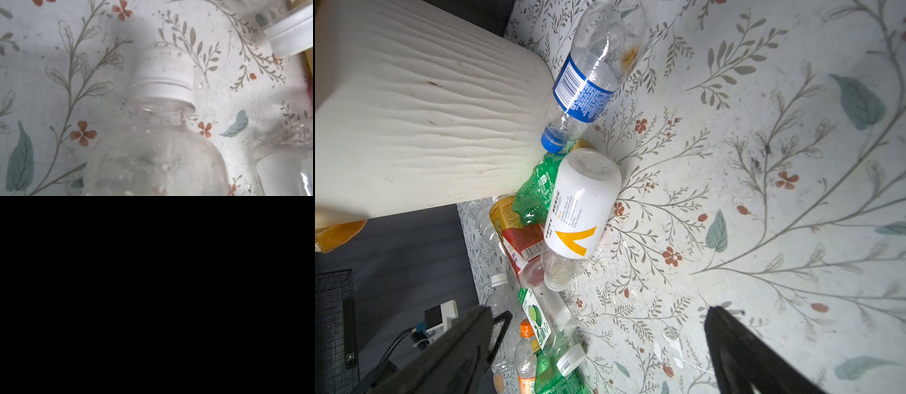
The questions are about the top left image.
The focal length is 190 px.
measured depth of the spot at (261, 63) (cm): 15.9
measured depth of the spot at (113, 19) (cm): 12.3
measured depth of the spot at (205, 78) (cm): 14.1
measured depth of the spot at (234, 102) (cm): 14.8
measured depth of the spot at (236, 172) (cm): 14.3
measured depth of the spot at (226, 55) (cm): 14.9
